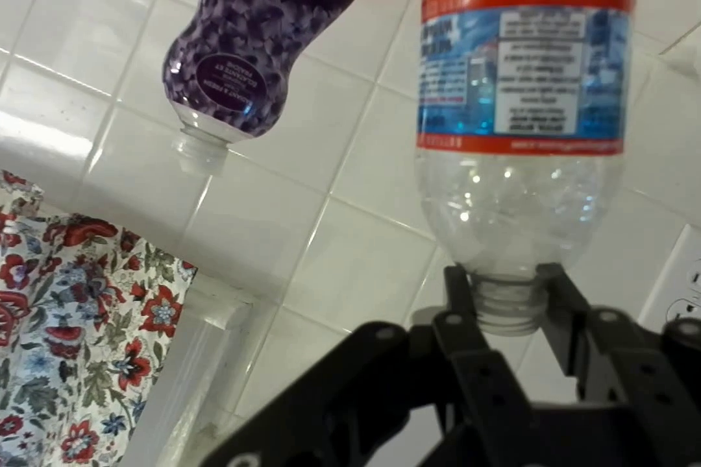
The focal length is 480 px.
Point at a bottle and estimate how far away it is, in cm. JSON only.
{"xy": [523, 85], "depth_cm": 12.8}
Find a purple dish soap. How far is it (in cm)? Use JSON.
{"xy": [237, 47], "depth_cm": 25.7}
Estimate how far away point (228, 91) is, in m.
0.260
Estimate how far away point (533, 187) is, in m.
0.137
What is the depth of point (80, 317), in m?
0.409
